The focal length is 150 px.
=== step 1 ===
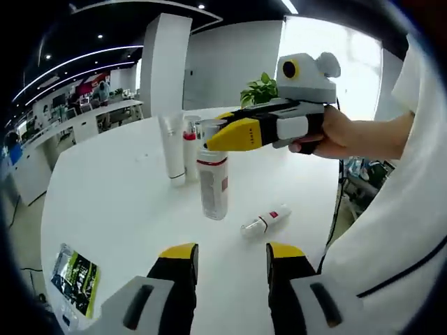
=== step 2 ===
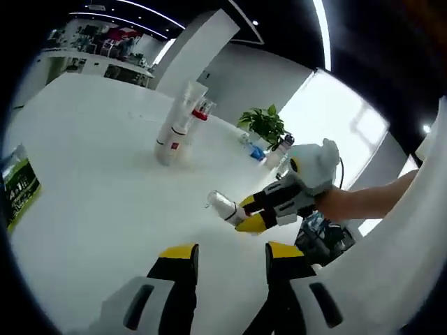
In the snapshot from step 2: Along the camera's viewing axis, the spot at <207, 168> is 42 centimeters out.
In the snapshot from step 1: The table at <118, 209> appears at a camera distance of 26 centimeters.
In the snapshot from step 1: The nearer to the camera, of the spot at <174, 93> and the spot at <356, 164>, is the spot at <356, 164>.
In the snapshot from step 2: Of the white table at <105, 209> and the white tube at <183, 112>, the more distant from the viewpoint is the white tube.
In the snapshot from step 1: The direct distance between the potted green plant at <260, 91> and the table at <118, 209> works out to 101 centimeters.
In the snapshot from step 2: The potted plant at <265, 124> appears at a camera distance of 101 centimeters.
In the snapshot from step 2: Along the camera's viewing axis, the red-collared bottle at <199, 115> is 30 centimeters out.
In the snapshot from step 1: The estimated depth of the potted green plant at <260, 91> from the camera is 87 centimeters.
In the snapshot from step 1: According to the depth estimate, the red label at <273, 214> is 28 centimeters from the camera.
